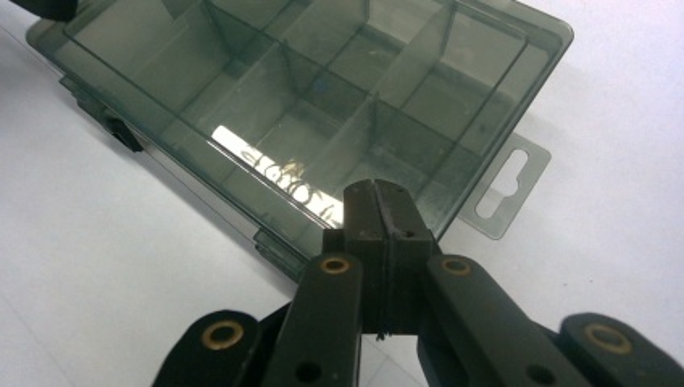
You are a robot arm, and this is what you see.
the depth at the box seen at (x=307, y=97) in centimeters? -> 19.0 centimetres.
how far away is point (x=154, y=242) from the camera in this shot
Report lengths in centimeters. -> 17.0 centimetres.
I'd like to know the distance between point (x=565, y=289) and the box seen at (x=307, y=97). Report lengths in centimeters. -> 15.4 centimetres.
